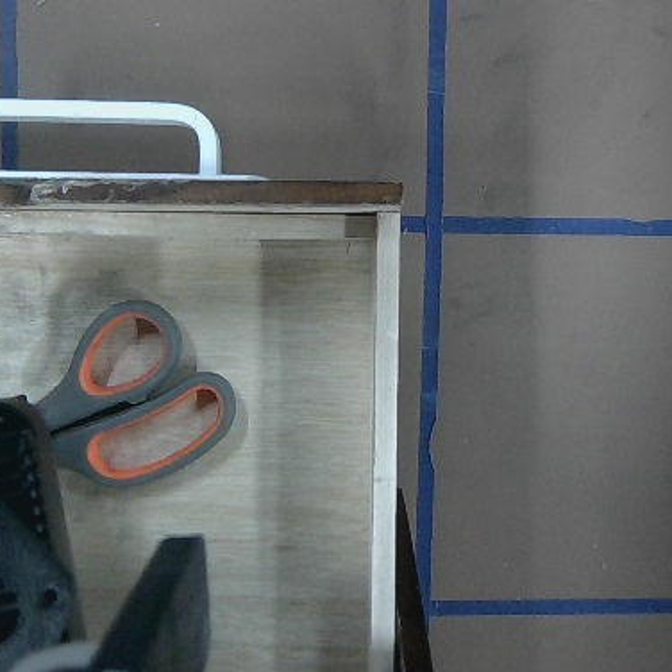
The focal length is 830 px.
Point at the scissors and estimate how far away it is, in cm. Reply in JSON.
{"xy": [124, 385], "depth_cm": 36.9}
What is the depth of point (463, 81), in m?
0.480
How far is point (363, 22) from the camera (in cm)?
47.4
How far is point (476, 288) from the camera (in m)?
0.495
